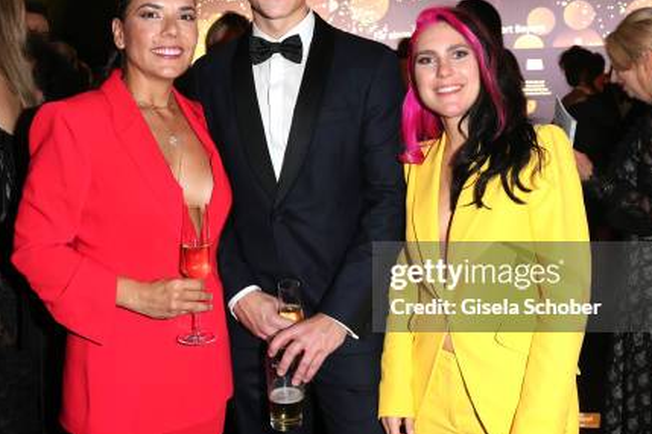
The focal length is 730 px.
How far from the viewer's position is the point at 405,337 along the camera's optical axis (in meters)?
2.02

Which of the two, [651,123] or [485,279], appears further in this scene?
[651,123]

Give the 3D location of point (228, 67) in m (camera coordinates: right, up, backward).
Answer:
(-0.30, 0.46, -2.23)

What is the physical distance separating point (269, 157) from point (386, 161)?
13.3 inches

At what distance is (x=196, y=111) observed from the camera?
7.13 feet

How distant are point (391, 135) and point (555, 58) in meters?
5.88

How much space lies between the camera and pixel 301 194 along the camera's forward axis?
208 cm

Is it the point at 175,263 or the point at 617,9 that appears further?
the point at 617,9

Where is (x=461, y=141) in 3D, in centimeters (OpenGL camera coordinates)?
(37, 21, -202)

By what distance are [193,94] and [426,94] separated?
30.3 inches

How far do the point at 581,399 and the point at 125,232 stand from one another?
12.1 ft

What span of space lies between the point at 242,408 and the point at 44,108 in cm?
105

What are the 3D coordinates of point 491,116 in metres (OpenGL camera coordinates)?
(0.44, 0.27, -1.97)

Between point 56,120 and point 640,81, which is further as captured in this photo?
point 640,81

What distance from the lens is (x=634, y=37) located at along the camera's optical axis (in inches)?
125

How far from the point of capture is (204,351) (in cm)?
194

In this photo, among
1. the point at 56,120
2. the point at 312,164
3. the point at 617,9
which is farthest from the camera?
the point at 617,9

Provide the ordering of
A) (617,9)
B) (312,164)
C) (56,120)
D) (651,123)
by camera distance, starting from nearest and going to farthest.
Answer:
(56,120) < (312,164) < (651,123) < (617,9)

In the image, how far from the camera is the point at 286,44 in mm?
2118

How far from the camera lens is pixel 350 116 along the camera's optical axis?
2101mm

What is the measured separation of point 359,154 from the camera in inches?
83.9

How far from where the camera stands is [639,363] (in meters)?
3.25

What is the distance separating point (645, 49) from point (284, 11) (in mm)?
1807
